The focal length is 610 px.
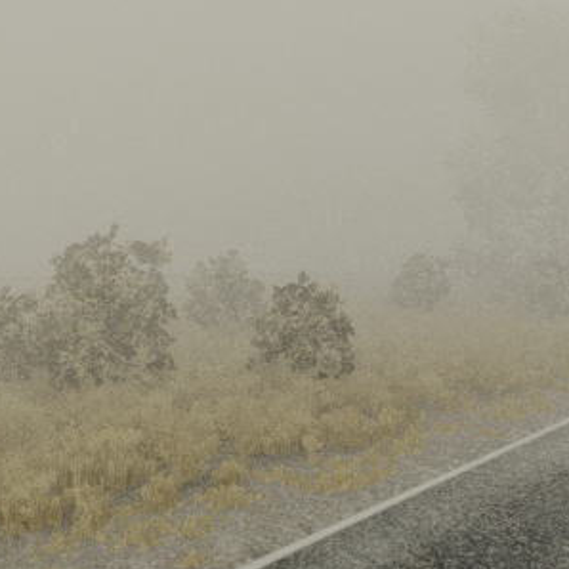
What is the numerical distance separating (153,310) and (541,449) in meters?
8.72

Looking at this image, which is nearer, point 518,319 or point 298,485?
point 298,485

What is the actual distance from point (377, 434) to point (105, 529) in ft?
15.9

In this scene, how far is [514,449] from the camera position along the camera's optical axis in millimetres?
9691

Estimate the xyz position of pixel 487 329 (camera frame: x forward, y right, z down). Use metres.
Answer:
(23.43, 7.93, 1.64)

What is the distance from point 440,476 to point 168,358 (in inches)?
345

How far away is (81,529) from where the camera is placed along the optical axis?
7.34 m

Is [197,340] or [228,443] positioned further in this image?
[197,340]

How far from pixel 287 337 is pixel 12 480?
292 inches

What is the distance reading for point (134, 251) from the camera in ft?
56.1

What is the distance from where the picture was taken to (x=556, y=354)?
1762cm

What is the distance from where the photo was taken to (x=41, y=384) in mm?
12938

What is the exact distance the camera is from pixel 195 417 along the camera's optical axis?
11363 mm

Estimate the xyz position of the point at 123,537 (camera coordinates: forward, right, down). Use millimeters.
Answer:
(7422, -1719, 2705)

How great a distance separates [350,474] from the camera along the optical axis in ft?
28.9

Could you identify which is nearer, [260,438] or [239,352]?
[260,438]

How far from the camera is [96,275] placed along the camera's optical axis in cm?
1359

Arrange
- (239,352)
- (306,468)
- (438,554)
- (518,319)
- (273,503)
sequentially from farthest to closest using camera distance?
(518,319) > (239,352) > (306,468) > (273,503) > (438,554)

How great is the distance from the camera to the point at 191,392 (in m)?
13.3

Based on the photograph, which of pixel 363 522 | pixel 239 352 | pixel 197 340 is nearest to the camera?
pixel 363 522

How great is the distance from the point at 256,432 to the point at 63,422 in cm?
384
